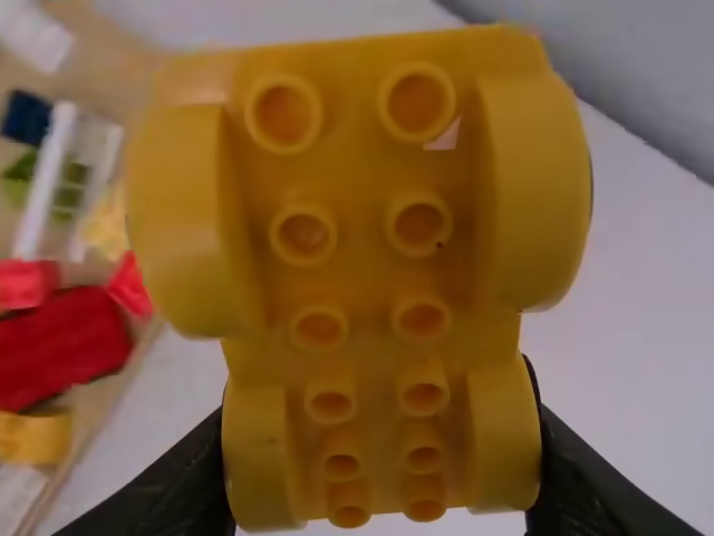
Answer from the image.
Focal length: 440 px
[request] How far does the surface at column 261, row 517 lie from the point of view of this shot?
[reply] 80 mm
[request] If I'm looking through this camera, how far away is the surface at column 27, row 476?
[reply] 297 mm
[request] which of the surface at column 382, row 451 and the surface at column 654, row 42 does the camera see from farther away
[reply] the surface at column 654, row 42
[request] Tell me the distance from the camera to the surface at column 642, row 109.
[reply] 276 mm
